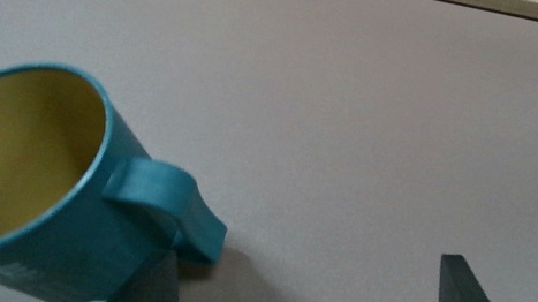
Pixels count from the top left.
Would lifting the handle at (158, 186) straight up in the picture leave it on the right side of the image? -> No.
If the box drawn around the cup is expanded until it covers the handle too, which vertical edge of the box stays where it was, the left or right one? -> Left.
After mirroring the image top-to-bottom, is the cup on the right or left side? -> Left.
